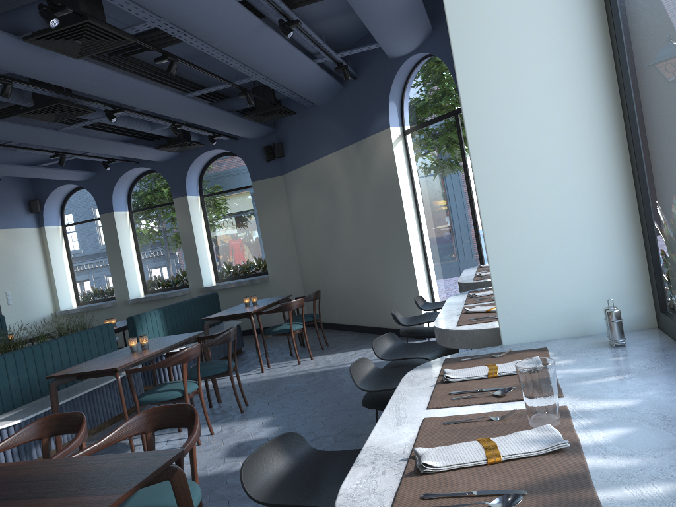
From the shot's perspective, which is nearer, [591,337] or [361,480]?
[361,480]

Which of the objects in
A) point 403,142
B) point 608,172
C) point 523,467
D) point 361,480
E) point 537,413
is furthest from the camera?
point 403,142

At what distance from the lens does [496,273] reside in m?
1.96

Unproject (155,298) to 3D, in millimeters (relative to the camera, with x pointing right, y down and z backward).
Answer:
(-3321, 811, -10653)

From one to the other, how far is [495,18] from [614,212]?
0.73 m

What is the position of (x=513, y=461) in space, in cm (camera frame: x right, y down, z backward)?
(32, 37, -105)

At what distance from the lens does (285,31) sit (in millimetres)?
5132

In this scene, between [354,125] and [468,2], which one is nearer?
[468,2]

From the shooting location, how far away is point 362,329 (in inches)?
340

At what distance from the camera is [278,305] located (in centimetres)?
1035

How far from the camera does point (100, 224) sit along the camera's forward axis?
11784mm

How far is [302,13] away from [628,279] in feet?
17.6

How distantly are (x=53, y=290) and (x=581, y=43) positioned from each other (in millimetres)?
11750

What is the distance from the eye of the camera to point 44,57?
502 cm

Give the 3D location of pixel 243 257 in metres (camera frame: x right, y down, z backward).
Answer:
(-1.78, 0.08, -11.00)

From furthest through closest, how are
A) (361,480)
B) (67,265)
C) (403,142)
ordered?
(67,265) > (403,142) > (361,480)

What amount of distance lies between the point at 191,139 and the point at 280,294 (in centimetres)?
308

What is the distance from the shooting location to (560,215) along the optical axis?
1895 millimetres

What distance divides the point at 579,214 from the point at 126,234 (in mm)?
10683

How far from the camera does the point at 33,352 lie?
5.55 metres

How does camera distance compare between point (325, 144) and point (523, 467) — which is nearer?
point (523, 467)

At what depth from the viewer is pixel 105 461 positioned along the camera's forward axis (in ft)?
7.51

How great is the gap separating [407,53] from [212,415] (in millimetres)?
4451
